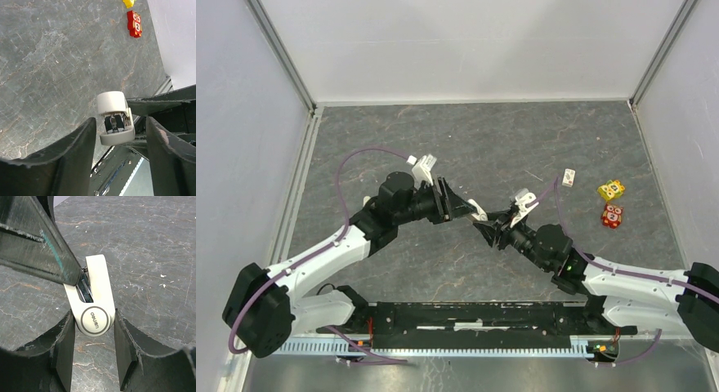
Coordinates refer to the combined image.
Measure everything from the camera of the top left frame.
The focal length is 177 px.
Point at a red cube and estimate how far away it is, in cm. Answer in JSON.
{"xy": [134, 23], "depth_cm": 50.9}
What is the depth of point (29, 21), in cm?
27.5
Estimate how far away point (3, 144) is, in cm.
23.8
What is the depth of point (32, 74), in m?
0.276
